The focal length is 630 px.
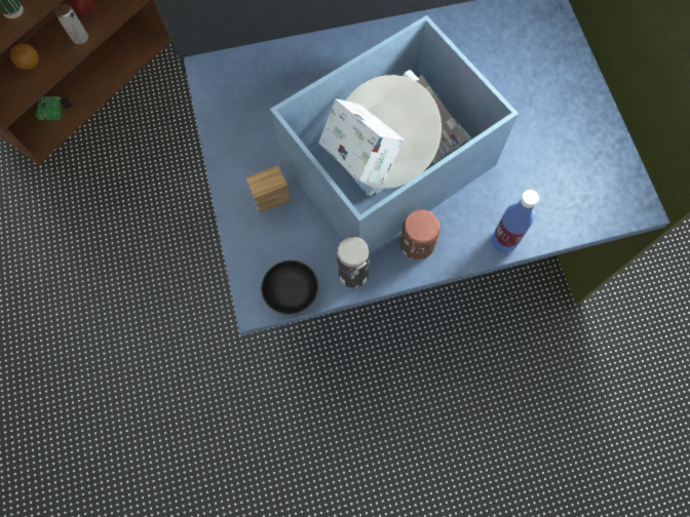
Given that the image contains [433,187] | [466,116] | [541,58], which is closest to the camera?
[433,187]

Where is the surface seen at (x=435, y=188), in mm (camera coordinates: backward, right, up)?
(-1305, 191, 148)

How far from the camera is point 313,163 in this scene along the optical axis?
121.6 centimetres

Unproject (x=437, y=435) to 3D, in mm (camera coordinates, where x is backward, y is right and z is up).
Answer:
(-1906, 285, -544)

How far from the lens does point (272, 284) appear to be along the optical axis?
1356 mm

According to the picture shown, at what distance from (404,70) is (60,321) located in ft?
4.474

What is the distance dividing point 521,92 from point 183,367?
1.294m

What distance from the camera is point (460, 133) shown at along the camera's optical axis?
4.415 ft

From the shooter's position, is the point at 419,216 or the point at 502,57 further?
the point at 502,57

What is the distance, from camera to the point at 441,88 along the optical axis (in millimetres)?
1448

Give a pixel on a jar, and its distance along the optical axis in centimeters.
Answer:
[419, 234], 127.9 centimeters

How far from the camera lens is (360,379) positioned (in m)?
1.970

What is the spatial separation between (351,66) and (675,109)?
0.690 metres

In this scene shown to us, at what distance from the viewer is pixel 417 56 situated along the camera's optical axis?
143.3 cm

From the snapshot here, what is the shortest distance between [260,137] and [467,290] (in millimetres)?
920

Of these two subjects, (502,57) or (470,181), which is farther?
(502,57)

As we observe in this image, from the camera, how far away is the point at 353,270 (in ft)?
4.068

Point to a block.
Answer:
(268,189)

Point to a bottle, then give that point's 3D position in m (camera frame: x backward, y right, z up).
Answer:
[514,223], at (-1.239, 0.342, 0.071)

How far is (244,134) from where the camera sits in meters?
1.492
